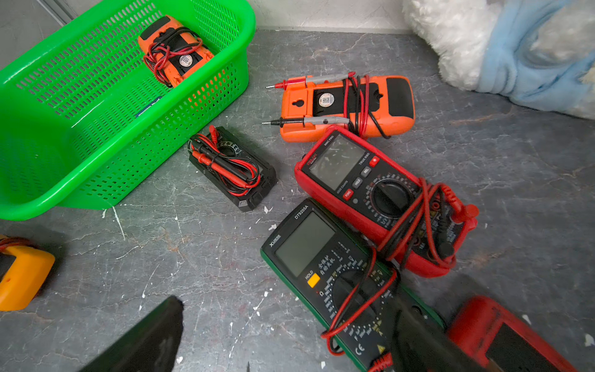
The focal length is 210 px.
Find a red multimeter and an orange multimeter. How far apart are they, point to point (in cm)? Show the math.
Red multimeter: pixel (364, 188), depth ≈ 21.7 cm
Orange multimeter: pixel (174, 49), depth ≈ 33.1 cm
Offset across the image ≈ 33.0 cm
Depth offset = 33.1 - 21.7 = 11.4 cm
Straight-line distance = sqrt(offset across the image^2 + depth offset^2) = sqrt(33.0^2 + 11.4^2) = 34.9 cm
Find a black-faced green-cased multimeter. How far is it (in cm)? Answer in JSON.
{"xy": [315, 253], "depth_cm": 22.0}
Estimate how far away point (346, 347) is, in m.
0.183
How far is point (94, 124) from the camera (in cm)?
36.9
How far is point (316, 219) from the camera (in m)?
0.235
